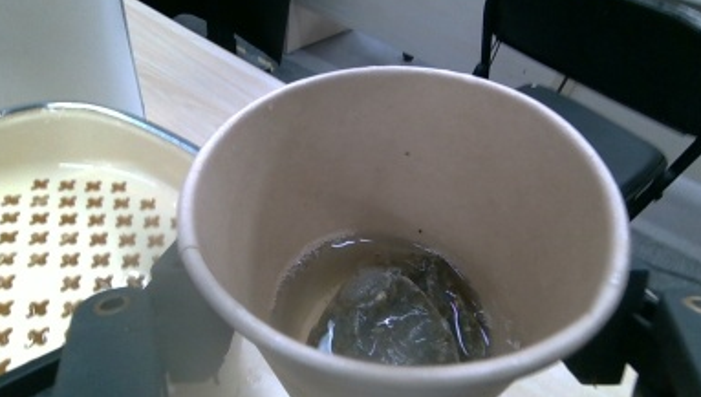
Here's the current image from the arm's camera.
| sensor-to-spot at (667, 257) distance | 1.390 m |
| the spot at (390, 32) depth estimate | 1.600 m |
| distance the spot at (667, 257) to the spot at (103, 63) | 1.720 m |
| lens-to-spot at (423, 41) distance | 1.526 m |
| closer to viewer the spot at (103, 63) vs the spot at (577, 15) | The spot at (103, 63) |
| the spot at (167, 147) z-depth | 0.174 m |
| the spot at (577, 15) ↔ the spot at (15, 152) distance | 0.763 m |
